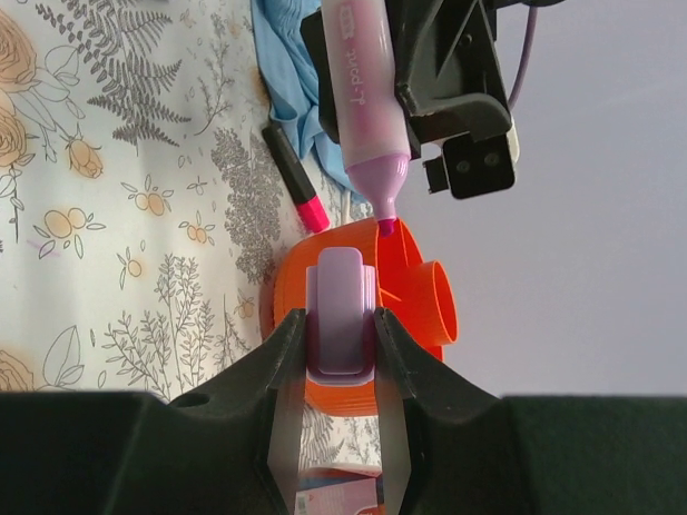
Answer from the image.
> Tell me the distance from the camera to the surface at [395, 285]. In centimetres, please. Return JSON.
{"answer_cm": 31.1}
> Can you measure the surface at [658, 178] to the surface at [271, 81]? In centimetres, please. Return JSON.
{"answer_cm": 53.3}
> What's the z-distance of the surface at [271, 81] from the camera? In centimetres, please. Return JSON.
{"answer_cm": 39.8}
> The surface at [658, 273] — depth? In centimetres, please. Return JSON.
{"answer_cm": 57.9}
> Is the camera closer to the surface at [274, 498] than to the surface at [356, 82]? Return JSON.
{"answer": true}
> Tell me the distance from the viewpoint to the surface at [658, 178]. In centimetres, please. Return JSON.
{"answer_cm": 58.9}
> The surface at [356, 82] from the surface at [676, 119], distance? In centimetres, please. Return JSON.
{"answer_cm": 63.7}
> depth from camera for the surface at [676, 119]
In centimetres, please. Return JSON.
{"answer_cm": 58.5}
